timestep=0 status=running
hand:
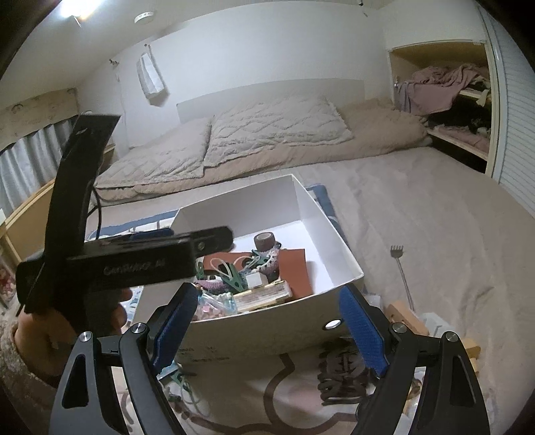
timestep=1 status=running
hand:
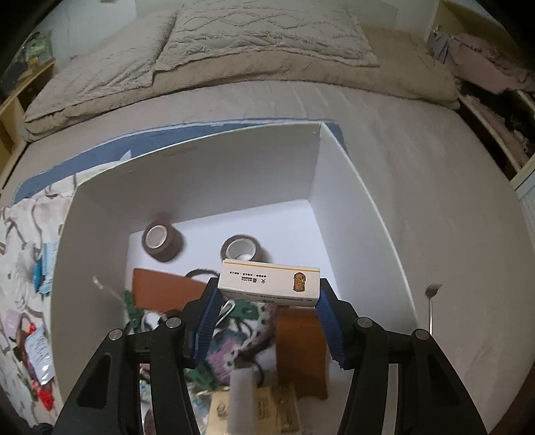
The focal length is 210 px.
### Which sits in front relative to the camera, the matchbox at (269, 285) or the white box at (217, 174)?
The matchbox

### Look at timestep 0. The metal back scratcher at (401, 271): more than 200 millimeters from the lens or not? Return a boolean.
True

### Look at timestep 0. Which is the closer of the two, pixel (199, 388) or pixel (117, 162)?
Pixel (199, 388)

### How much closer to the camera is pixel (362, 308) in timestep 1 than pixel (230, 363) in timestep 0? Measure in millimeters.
86 millimeters

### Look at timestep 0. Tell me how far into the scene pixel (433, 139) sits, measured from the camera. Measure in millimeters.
Approximately 788 millimeters

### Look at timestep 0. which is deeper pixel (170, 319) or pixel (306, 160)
Pixel (306, 160)

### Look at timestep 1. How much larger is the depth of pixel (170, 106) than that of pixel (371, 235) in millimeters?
Approximately 283 millimeters

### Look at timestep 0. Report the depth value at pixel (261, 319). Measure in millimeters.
Approximately 180 millimeters

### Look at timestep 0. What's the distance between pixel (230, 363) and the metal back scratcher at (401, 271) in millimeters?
Approximately 331 millimeters

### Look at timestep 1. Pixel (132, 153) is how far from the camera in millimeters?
Approximately 301 millimeters

